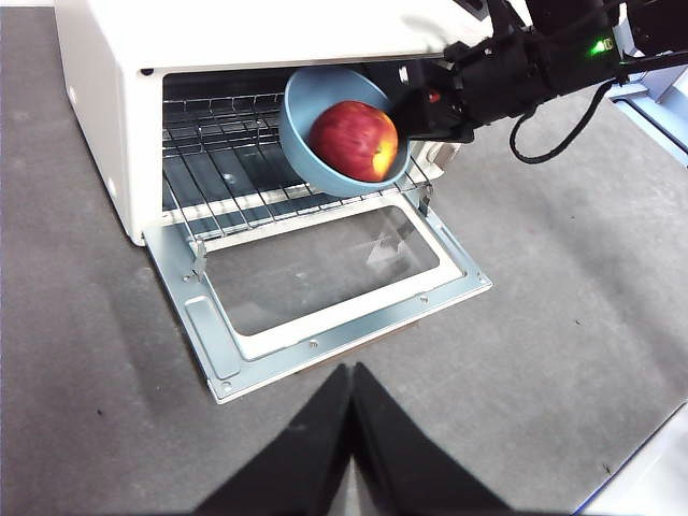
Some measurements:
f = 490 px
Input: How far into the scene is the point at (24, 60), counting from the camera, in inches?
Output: 21.5
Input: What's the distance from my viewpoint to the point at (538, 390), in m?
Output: 0.488
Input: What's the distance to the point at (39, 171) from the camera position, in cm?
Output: 46.3
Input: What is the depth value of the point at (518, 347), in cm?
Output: 51.3
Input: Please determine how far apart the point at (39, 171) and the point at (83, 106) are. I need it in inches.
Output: 3.4
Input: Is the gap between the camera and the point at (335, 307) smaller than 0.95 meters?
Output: Yes.
